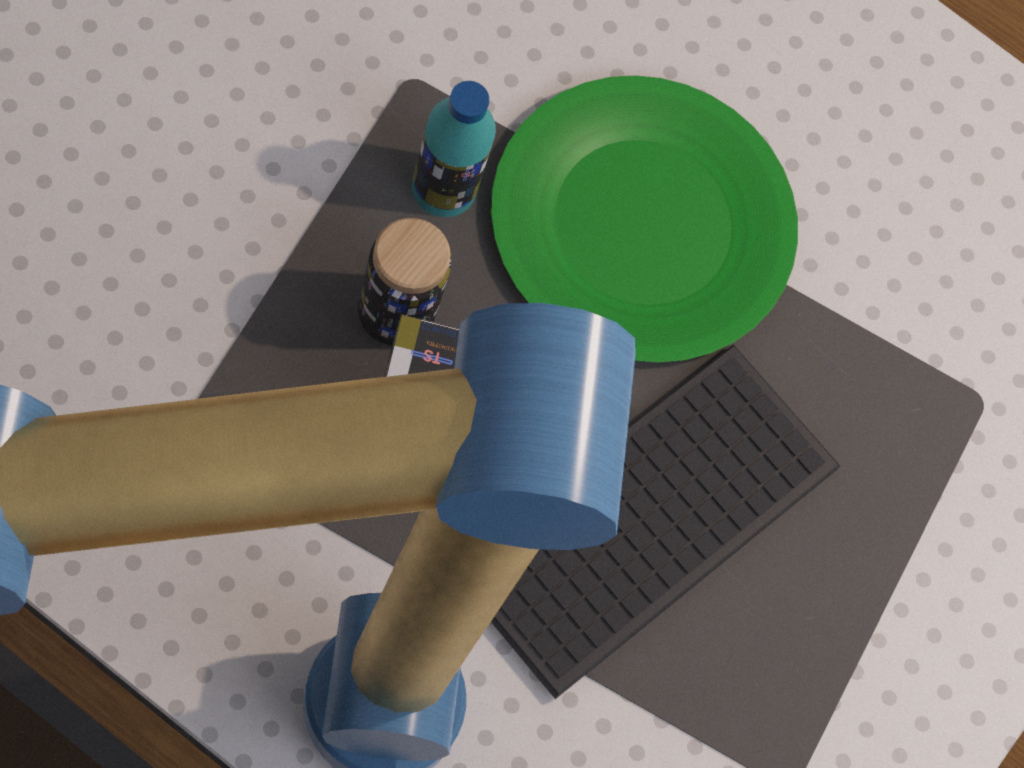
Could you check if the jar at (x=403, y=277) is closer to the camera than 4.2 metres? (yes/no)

yes

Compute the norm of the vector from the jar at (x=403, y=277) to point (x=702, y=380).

0.28 metres

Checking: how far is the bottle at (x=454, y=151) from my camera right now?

1.88 metres

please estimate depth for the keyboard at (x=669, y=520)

1.91 metres

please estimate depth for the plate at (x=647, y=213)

2.01 metres

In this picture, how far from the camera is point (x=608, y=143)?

2.02 metres

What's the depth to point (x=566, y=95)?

2.02 metres

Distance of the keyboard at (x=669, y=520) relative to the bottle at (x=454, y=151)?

0.33 metres

